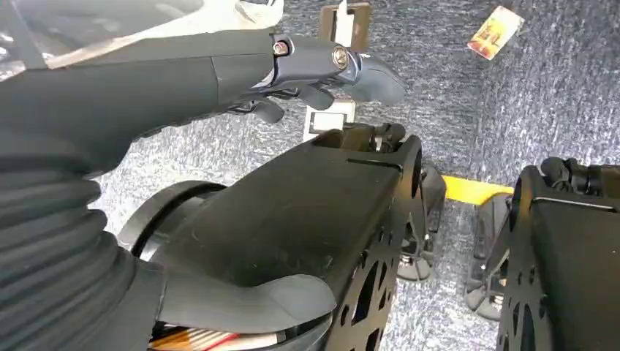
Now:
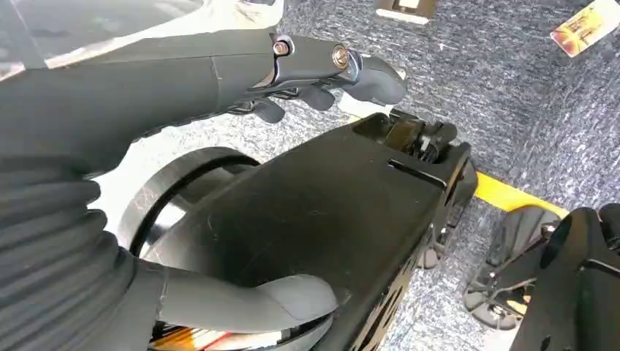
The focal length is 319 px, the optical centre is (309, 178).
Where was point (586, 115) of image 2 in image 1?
[518, 104]
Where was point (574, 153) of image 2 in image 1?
[519, 138]
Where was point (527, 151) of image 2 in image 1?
[480, 146]
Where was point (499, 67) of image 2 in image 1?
[434, 80]
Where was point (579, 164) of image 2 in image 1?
[526, 147]
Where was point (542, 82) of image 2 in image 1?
[474, 84]
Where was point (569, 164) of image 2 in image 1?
[518, 149]
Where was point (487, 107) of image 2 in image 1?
[434, 116]
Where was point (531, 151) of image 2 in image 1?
[483, 146]
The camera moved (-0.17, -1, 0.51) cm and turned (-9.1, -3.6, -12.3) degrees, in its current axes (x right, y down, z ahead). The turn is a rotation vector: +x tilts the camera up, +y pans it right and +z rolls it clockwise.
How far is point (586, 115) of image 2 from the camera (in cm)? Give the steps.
Match in image 1: (518, 104)
Lens distortion: small
With the camera's turn undone = (518, 104) rotated by (9.1, 3.6, 12.3) degrees = (575, 97)
Parallax in y = 97 - 115 = -18 px
Pixels from centre = 97 - 178 = -81 px
Depth = (focal length * move down - pixels from centre * move ahead) / parallax = (319 * (-1) - (-81) * 0.51) / (-18) = (-319 - (-41.31)) / (-18) = -277.69 / (-18) = 15.4 cm
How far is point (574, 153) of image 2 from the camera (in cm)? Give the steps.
Match in image 1: (519, 138)
Lens distortion: small
With the camera's turn undone = (519, 138) rotated by (9.1, 3.6, 12.3) degrees = (564, 134)
Parallax in y = 134 - 153 = -19 px
Pixels from centre = 134 - 178 = -44 px
Depth = (focal length * move down - pixels from centre * move ahead) / parallax = (319 * (-1) - (-44) * 0.51) / (-19) = (-319 - (-22.44)) / (-19) = -296.56 / (-19) = 15.6 cm
